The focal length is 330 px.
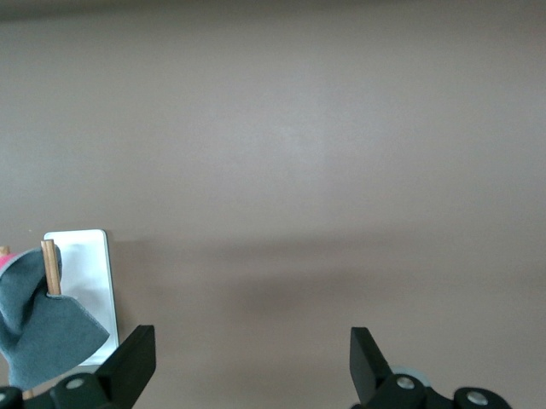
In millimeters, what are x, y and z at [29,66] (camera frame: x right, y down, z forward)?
(-413, -237, 550)

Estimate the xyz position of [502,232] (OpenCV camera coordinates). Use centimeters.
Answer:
(36.4, 3.9, 52.8)

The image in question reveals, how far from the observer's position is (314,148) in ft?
1.751

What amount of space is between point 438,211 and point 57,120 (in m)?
0.652

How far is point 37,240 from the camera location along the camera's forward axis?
1.892 ft

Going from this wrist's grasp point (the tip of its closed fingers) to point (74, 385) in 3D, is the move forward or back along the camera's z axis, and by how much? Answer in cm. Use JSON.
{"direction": "back", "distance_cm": 6.2}

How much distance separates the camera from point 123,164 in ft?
1.822

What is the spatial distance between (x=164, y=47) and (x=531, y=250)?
2.225ft

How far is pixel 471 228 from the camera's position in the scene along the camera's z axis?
0.530 m

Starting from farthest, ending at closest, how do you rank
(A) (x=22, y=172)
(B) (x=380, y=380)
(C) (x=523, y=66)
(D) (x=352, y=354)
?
(A) (x=22, y=172), (C) (x=523, y=66), (D) (x=352, y=354), (B) (x=380, y=380)

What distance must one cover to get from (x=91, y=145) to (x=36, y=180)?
0.119 metres

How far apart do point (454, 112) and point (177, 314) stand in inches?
22.29

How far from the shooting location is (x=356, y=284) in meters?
0.549

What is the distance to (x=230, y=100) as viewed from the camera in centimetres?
53.5

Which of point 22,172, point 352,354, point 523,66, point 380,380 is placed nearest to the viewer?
point 380,380

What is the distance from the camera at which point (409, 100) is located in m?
0.518

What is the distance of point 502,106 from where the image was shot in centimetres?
51.0

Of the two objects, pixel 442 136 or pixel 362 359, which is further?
pixel 442 136

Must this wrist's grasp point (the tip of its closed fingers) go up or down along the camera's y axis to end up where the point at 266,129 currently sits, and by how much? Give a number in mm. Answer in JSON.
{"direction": "up", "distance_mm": 191}

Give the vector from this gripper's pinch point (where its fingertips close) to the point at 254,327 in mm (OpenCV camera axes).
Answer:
(-26, 143, 403)

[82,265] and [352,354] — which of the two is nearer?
[352,354]

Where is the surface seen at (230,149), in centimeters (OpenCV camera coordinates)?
(-7.3, -9.6, 54.2)

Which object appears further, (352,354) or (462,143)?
(462,143)

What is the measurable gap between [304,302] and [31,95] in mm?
580

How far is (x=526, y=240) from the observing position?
0.526m

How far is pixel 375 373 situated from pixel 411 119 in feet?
1.599

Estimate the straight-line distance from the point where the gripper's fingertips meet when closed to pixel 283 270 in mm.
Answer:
394
